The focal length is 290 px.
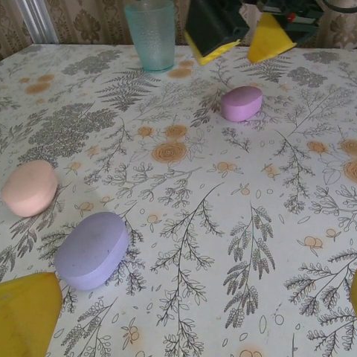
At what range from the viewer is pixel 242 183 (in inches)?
10.95

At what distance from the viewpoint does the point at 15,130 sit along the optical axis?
40.1cm

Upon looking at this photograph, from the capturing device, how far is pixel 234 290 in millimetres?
201

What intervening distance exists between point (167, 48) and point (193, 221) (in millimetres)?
341

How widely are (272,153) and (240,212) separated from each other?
0.301ft

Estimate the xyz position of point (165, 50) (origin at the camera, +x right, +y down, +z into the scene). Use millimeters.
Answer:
(-20, -211, 479)

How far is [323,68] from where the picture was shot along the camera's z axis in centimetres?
45.1

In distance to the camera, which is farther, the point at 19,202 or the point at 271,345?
the point at 19,202

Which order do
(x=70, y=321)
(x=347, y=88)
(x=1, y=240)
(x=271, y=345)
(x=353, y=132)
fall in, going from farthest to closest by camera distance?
(x=347, y=88), (x=353, y=132), (x=1, y=240), (x=70, y=321), (x=271, y=345)

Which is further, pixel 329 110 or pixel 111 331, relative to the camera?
pixel 329 110

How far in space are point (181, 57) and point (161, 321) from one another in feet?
1.575

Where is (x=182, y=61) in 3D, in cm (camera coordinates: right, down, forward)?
(0.8, -21.3, 52.6)

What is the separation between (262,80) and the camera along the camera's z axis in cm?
43.8

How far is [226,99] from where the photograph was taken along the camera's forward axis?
0.355 meters

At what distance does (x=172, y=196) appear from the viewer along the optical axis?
0.906 ft

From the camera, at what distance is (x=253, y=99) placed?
0.348 m

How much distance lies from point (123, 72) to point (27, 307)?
0.491 metres

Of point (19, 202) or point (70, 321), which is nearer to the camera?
point (70, 321)

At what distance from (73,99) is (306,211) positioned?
0.376 m

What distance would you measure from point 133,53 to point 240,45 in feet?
0.738

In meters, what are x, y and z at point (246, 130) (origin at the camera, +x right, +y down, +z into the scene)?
(0.082, -0.059, 0.345)

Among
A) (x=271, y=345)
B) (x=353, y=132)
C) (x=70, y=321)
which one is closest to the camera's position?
(x=271, y=345)

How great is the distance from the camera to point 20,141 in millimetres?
379
